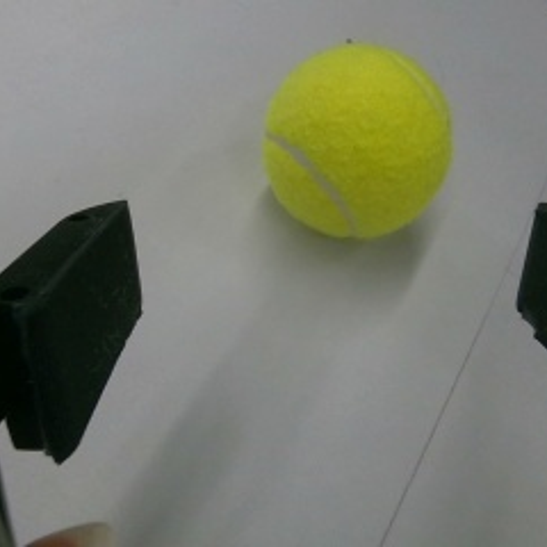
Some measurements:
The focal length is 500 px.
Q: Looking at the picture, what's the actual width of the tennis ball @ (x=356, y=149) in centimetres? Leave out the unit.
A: 6.0
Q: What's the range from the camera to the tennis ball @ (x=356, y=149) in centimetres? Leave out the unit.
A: 14.6
